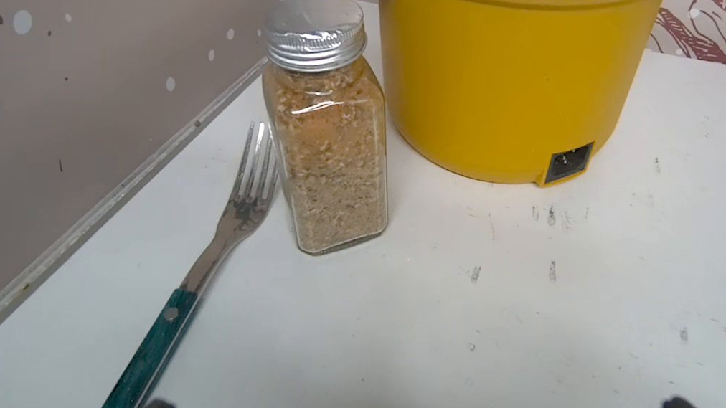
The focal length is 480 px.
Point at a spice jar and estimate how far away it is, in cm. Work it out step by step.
Pixel: (325, 143)
Edges: (273, 132), (386, 109)
Size in pixels = sqrt((386 - 273)^2 + (132 - 109)^2) = 115 px
Real size: about 4.9 cm
Depth = focal length * real size / size in pixels = 480 * 4.9 / 115 = 20.5 cm
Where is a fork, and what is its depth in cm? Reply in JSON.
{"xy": [239, 204], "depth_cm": 27.4}
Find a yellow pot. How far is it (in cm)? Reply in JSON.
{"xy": [511, 75], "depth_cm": 23.8}
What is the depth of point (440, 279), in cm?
24.4
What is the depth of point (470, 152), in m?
0.278
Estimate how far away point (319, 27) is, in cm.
19.2
